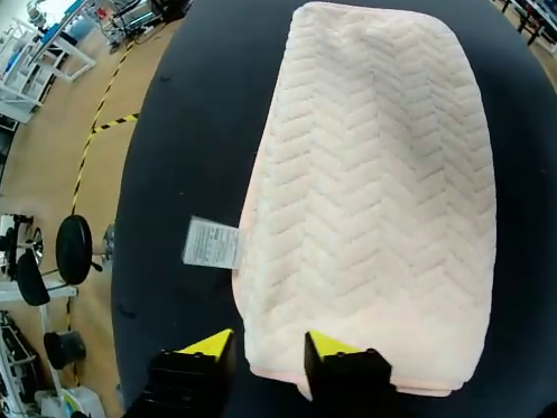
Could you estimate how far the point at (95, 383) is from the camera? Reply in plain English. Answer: Close to 850 millimeters.
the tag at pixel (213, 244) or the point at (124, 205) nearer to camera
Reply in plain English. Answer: The tag at pixel (213, 244) is closer.
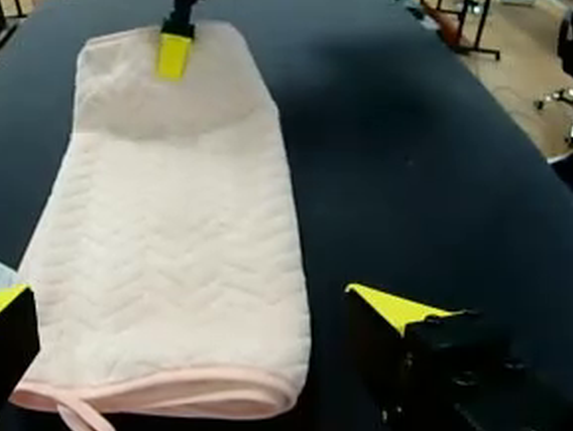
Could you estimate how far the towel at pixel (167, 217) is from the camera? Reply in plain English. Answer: Close to 315 millimeters.
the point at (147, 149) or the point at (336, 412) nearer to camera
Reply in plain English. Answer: The point at (336, 412) is closer.
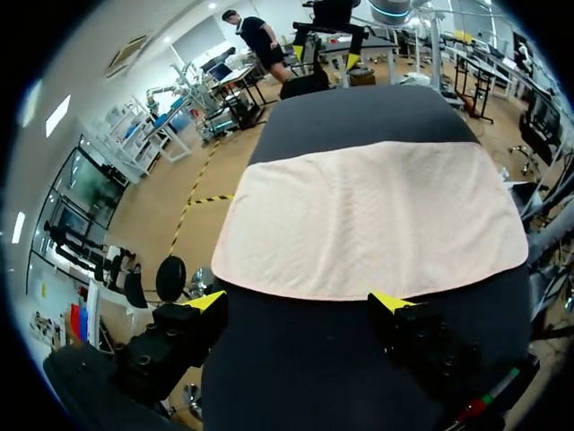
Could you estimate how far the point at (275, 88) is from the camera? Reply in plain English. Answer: Close to 2486 millimeters.
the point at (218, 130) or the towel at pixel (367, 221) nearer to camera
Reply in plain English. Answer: The towel at pixel (367, 221) is closer.
